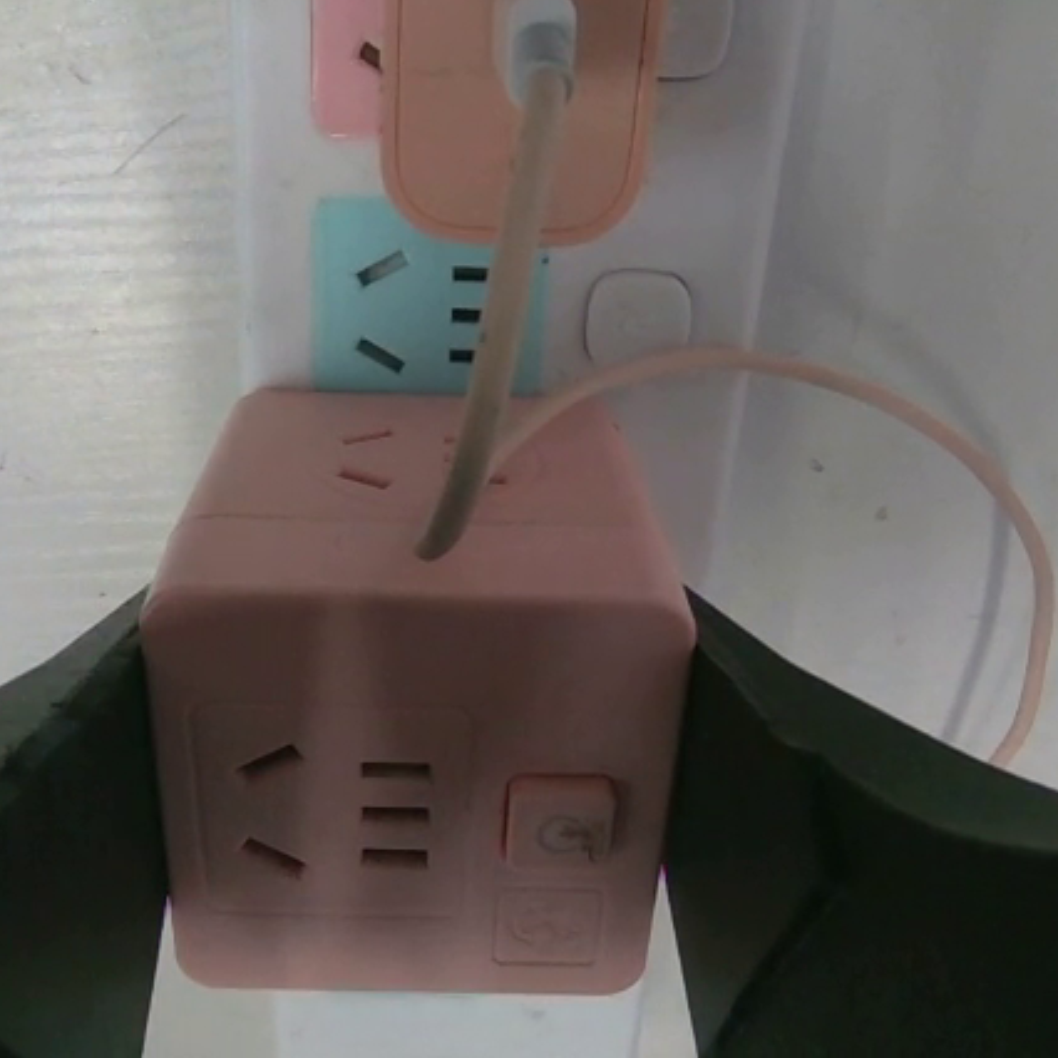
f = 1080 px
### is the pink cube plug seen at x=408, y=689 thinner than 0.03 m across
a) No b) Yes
a

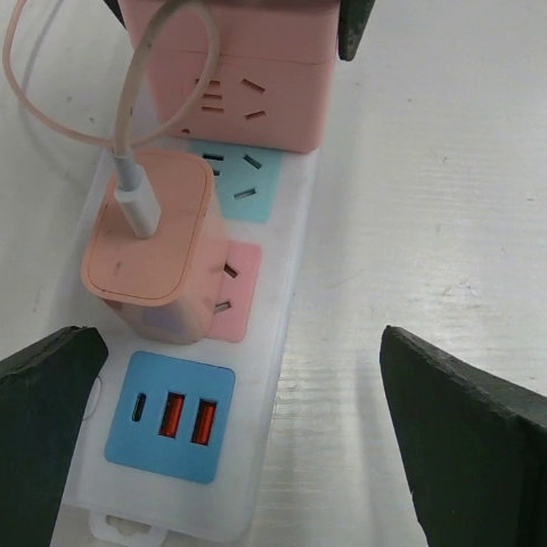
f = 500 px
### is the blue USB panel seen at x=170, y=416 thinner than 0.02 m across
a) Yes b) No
b

